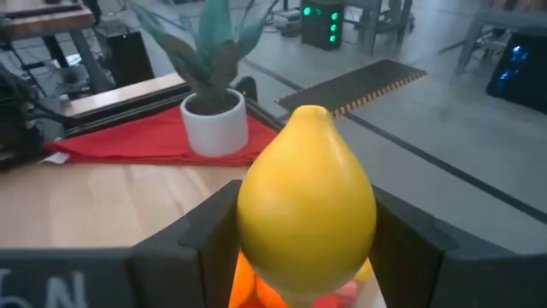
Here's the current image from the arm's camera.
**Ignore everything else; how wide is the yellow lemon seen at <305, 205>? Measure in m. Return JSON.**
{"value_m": 0.042}

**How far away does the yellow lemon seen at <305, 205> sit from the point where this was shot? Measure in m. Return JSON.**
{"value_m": 0.074}

